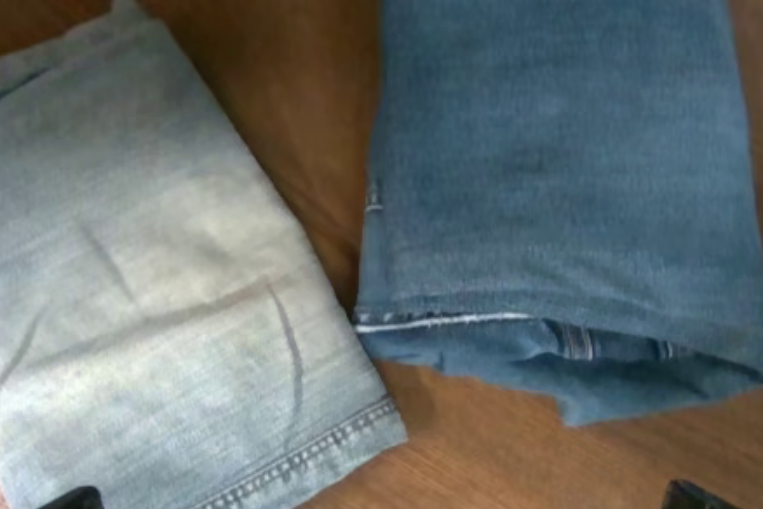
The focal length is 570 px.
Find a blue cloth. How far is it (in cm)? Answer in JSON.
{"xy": [567, 278], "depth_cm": 23.9}
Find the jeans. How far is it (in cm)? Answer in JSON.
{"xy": [168, 380], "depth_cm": 24.6}
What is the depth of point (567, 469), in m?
0.287
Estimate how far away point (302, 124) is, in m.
0.315
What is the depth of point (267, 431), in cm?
24.9
